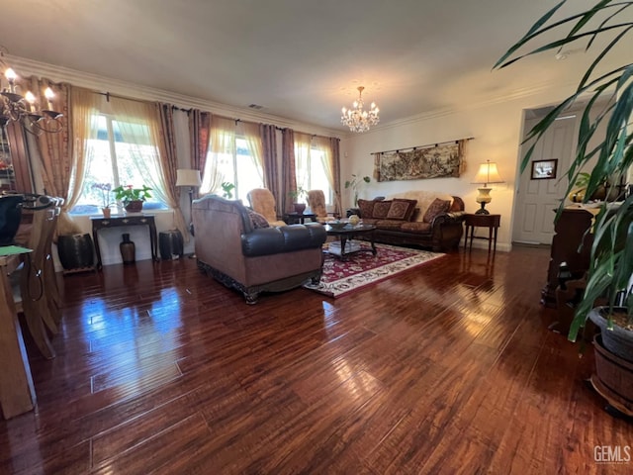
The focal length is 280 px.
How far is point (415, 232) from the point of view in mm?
4652

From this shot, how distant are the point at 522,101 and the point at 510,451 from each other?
5084 mm

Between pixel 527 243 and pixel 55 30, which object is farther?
pixel 527 243

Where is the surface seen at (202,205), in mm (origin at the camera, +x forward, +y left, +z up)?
(3145, 1304, 367)

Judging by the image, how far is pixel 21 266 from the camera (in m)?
1.70

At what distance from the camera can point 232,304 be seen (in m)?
2.53

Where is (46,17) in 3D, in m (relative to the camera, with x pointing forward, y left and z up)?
(2.52, 2.47, 2.01)

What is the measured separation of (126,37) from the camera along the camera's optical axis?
2.82 m

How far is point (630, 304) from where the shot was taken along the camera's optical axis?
1.13 metres

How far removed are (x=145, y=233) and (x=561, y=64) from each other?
623cm

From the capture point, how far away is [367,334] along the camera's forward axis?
1.98 meters

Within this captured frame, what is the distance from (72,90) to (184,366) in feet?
13.5

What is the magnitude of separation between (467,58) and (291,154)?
3.52 meters

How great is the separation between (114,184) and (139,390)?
364cm

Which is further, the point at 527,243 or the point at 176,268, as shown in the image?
the point at 527,243

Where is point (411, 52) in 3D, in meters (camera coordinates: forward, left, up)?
(3.15, -1.09, 2.11)

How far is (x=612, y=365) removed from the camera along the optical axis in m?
1.28

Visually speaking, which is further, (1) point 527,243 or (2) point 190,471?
(1) point 527,243

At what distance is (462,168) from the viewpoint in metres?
5.12

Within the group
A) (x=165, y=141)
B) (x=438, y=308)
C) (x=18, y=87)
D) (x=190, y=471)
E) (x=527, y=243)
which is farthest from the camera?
(x=527, y=243)

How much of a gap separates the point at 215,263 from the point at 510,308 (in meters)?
2.91

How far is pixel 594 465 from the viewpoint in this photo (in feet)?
3.47

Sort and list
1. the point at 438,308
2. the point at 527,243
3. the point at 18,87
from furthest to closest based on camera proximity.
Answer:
the point at 527,243
the point at 18,87
the point at 438,308
